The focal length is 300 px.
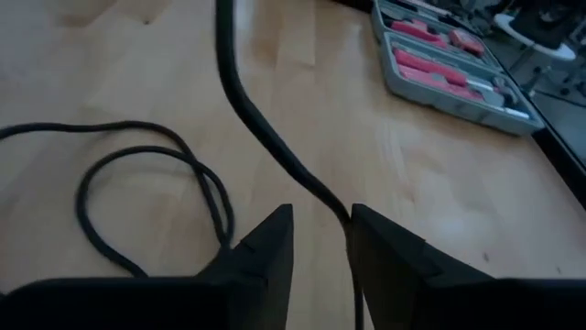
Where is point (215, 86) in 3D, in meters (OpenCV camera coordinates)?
(-0.069, -0.070, 0.259)

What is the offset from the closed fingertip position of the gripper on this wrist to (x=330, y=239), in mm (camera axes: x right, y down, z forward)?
(12, 29, 84)

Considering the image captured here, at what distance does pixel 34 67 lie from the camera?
21.4cm

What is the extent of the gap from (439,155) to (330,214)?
0.150 metres

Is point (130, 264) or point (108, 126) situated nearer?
point (130, 264)

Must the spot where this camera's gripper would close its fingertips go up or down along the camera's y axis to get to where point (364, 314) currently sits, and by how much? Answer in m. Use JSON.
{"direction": "down", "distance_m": 0.065}

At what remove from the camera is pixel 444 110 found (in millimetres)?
343

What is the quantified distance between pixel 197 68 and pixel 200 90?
0.105ft

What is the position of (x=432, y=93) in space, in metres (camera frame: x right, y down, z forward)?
(0.152, -0.082, 0.329)

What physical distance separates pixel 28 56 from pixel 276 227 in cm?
25.6

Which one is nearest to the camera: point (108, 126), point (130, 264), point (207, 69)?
point (130, 264)

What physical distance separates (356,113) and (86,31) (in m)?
0.254

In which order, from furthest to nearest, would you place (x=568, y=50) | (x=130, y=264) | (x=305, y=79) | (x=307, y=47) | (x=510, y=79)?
1. (x=568, y=50)
2. (x=510, y=79)
3. (x=307, y=47)
4. (x=305, y=79)
5. (x=130, y=264)

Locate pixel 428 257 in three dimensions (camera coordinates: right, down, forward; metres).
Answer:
(0.030, 0.020, 0.067)

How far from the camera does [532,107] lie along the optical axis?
1.234 feet

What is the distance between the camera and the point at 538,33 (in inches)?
51.67

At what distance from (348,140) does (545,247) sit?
0.618 ft

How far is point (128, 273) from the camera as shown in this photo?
146mm

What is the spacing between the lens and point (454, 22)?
21.49 inches

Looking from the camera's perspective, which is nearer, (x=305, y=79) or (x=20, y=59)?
(x=20, y=59)

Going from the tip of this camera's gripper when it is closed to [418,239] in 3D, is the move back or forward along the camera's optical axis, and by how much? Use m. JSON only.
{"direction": "back", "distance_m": 0.032}

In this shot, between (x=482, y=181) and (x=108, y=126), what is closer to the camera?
(x=108, y=126)

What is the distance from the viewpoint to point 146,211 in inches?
6.67

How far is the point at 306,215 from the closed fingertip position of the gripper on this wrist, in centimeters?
9.2

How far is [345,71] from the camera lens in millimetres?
344

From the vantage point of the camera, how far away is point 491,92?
0.385 meters

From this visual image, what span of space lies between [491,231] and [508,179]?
9.0 centimetres
